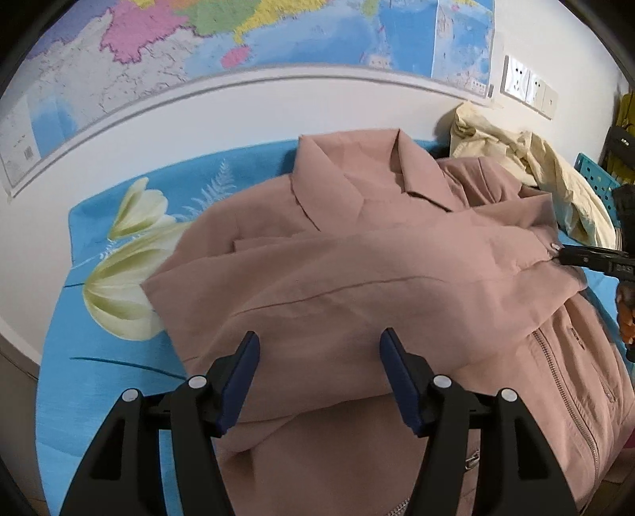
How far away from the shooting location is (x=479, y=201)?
0.263 meters

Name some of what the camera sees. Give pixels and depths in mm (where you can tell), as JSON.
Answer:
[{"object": "pink jacket", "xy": [357, 278], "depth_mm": 140}, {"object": "wall map", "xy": [277, 35]}, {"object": "blue floral sheet", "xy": [118, 381], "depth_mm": 136}]

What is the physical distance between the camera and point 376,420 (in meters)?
0.120

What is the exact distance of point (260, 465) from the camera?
0.104m

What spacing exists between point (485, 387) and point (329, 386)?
0.380 feet

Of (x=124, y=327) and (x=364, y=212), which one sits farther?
(x=364, y=212)

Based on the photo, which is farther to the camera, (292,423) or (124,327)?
(124,327)

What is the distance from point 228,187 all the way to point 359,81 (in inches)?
9.45

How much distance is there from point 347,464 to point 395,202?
10.26 inches

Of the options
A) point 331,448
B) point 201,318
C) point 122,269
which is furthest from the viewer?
point 122,269

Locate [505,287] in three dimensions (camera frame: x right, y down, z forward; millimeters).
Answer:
(158, 12, 163)

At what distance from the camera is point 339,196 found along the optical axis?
243 millimetres

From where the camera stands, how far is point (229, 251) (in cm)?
19.6

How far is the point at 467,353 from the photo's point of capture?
0.127 metres

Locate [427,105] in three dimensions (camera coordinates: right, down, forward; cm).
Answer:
(17.7, -26.9, 30.0)

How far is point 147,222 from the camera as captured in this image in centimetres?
30.0

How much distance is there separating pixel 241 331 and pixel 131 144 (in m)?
0.331

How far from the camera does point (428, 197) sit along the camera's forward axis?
0.271 metres
